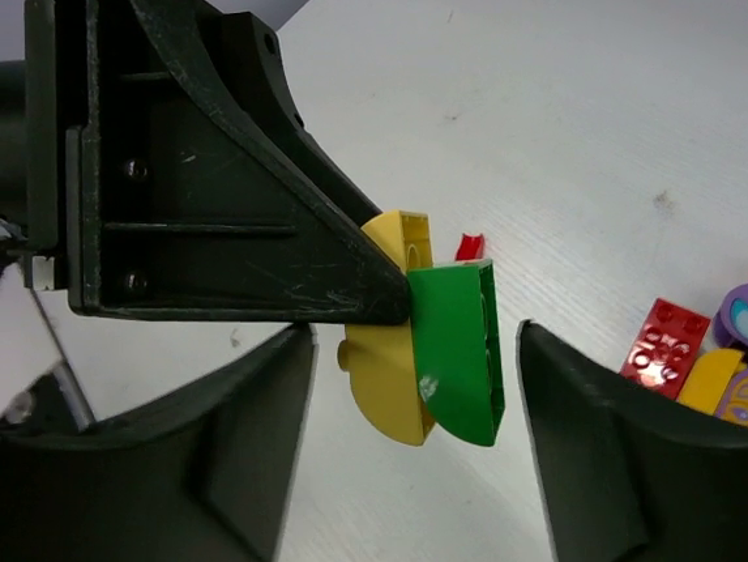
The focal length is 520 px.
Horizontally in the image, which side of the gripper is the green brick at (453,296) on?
Right.

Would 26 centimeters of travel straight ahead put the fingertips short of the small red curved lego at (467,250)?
No.

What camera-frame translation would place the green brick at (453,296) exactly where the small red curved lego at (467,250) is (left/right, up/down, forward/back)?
Right by 3.1 centimeters, then up by 1.7 centimeters, then forward by 25.9 centimeters.

